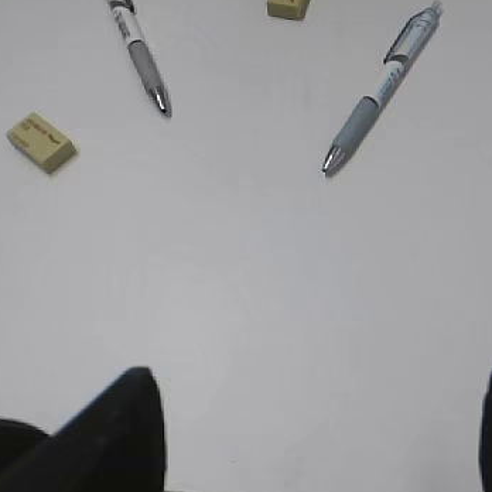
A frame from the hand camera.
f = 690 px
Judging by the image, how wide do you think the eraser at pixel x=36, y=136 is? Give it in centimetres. about 2.1 cm
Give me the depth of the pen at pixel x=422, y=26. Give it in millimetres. about 426 mm
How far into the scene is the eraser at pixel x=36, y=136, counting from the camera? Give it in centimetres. about 38.8 cm
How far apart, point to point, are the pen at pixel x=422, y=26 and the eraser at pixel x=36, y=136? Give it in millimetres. about 235 mm
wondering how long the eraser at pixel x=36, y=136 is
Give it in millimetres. about 34 mm
